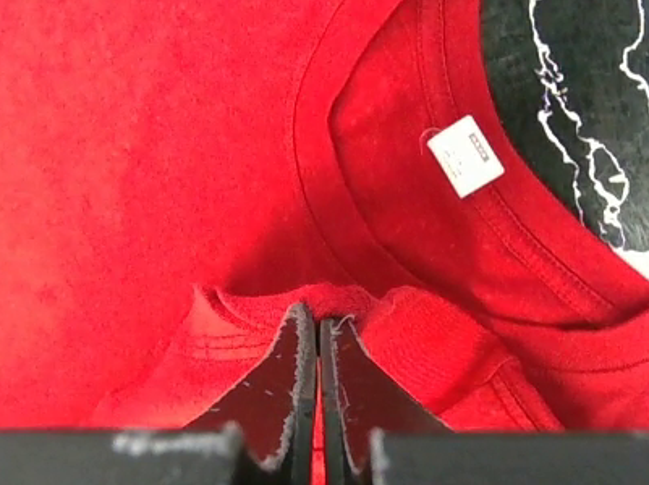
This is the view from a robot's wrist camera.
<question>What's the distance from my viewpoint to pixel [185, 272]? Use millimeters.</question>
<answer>Pixel [185, 272] sits about 309 mm away.</answer>
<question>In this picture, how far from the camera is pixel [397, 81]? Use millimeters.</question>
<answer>The camera is 257 mm from pixel [397, 81].</answer>
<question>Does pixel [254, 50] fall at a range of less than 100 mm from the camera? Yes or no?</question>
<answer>No.</answer>
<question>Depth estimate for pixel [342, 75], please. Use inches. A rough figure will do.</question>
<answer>It's 10 in away.</answer>
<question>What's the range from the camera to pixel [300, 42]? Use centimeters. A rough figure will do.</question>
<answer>Close to 27 cm.</answer>
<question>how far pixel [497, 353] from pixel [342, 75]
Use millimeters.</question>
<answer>Just about 129 mm.</answer>
